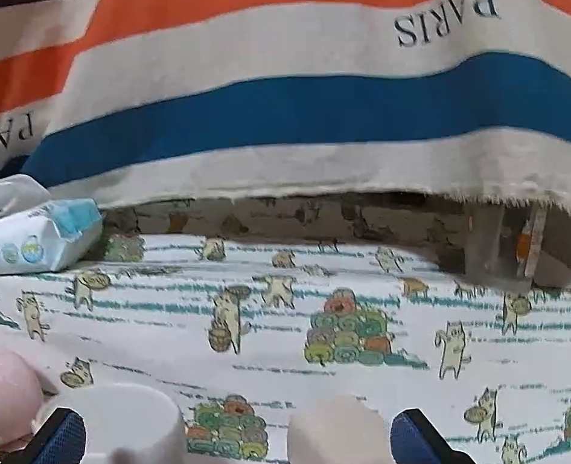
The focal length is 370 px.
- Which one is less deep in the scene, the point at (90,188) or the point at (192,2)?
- The point at (192,2).
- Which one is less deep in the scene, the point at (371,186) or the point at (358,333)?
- The point at (358,333).
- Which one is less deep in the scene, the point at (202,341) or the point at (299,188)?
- The point at (202,341).
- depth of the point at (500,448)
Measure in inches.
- About 10.4 inches.
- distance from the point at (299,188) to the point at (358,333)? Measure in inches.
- About 5.4 inches.
